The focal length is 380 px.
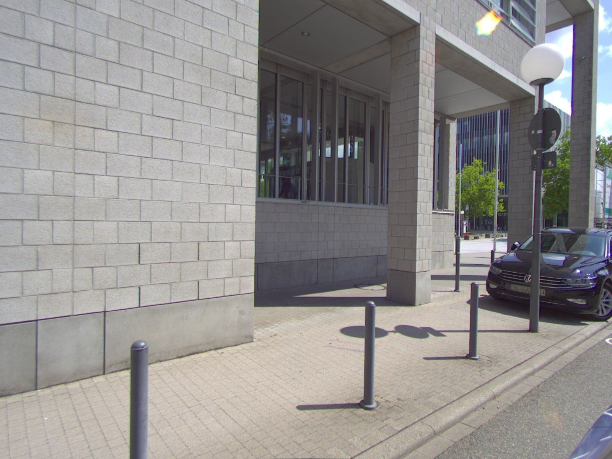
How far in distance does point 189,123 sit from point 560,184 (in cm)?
4698

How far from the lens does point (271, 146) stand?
746 inches

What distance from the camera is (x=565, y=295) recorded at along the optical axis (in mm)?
6010

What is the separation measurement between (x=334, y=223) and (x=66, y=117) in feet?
20.8

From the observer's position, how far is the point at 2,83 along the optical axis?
2.98 m

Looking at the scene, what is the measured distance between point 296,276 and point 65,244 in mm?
5341

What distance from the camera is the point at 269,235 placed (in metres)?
7.77

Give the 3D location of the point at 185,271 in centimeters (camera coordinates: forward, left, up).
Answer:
(397, 125, -41)

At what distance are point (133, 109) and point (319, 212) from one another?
5.42m

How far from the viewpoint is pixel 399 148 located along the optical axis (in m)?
6.91

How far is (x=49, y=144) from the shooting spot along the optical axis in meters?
3.18

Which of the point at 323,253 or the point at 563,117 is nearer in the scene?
the point at 563,117

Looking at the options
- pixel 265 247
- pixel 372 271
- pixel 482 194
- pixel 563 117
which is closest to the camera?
pixel 563 117

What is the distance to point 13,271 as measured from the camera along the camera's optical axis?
3061 millimetres

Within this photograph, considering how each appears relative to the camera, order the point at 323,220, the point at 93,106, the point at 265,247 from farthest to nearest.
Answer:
the point at 323,220 > the point at 265,247 > the point at 93,106

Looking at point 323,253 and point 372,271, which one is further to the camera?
point 372,271

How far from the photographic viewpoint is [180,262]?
3.93m

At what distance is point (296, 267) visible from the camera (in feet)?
27.0

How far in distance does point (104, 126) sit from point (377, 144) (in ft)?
25.1

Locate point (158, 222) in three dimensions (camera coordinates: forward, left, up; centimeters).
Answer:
(378, 146, 6)

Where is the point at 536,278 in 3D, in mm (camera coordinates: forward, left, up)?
(6203, -3791, -774)

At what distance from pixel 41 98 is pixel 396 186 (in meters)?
5.45

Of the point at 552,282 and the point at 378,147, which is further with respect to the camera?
the point at 378,147
